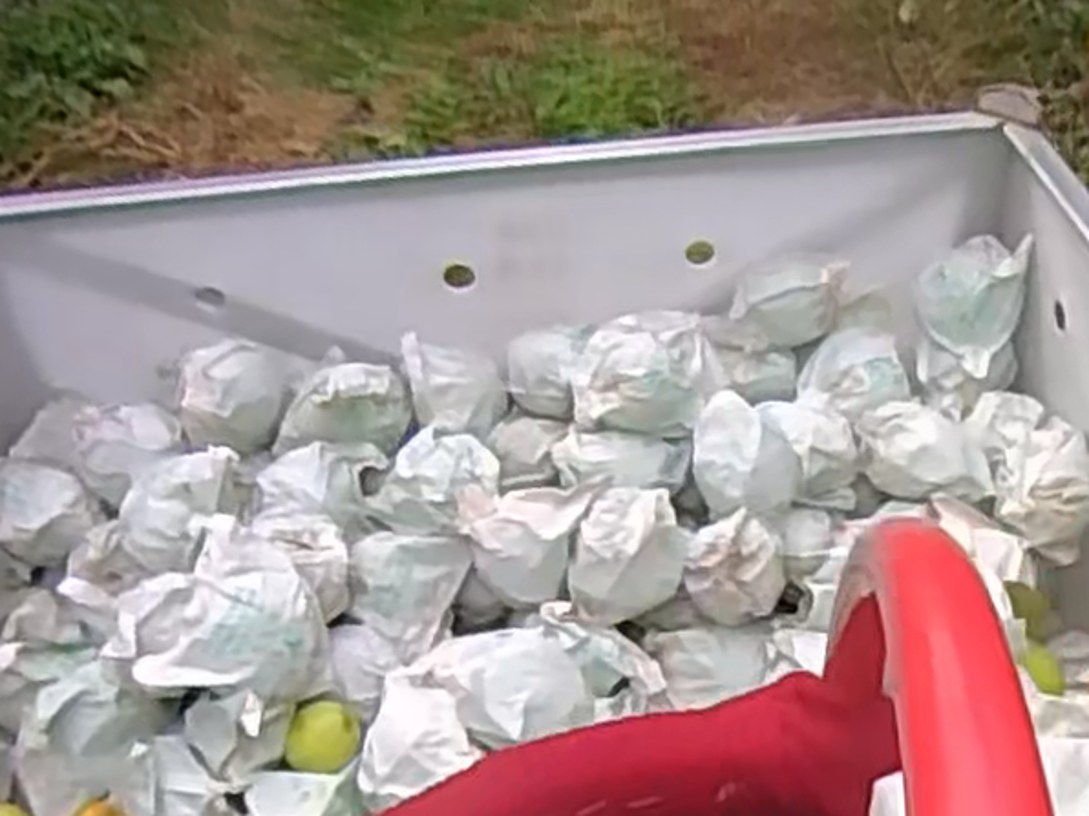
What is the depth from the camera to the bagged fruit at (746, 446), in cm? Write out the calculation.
Edges: (722, 390), (722, 517)
Actual size across the line of sight ≈ 10.7 cm
Size in pixels = 517 - 390 = 127 px
Focal length ≈ 1290 px
Depth = focal length · actual size / size in pixels = 1290 · 10.7 / 127 = 108.7 cm
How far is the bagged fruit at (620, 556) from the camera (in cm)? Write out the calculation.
Edges: (627, 488), (627, 620)
Actual size across the line of sight ≈ 10.5 cm
Size in pixels = 620 - 488 = 132 px
Depth = focal length · actual size / size in pixels = 1290 · 10.5 / 132 = 102.6 cm
